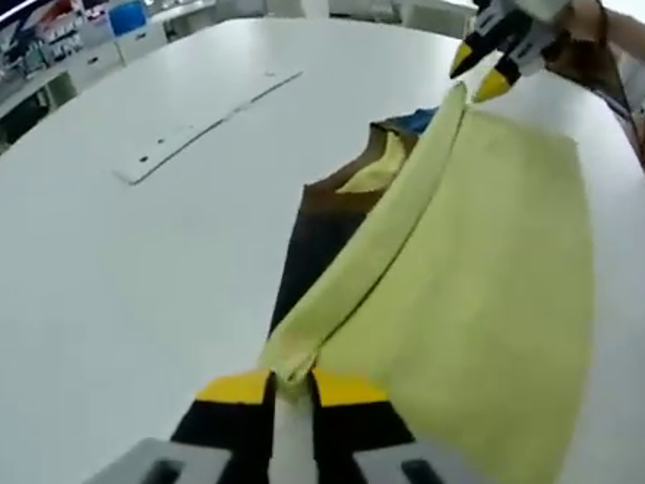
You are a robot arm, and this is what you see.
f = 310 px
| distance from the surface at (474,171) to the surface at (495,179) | 2.0 centimetres. |
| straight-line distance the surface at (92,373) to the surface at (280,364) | 12.8 centimetres. |
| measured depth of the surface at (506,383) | 13.4 centimetres. |
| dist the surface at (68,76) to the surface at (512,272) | 235.7 centimetres. |
